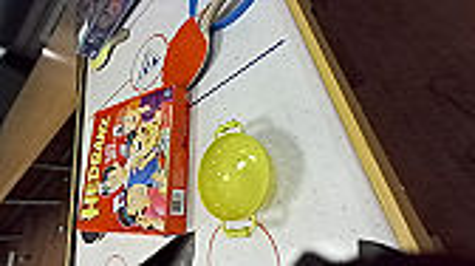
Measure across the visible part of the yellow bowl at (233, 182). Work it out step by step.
True size ~ 11.4 cm
Edge pixels: (215, 216), (256, 142)
Size in pixels = sqrt((256 - 215)**2 + (216 - 142)**2) = 85 px
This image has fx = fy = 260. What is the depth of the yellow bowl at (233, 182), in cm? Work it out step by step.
Distance = focal length * true size / size in pixels = 260 * 11.4 / 85 = 34.9 cm
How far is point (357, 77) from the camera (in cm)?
104.1
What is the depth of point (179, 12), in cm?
60.8
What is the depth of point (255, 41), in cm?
42.6
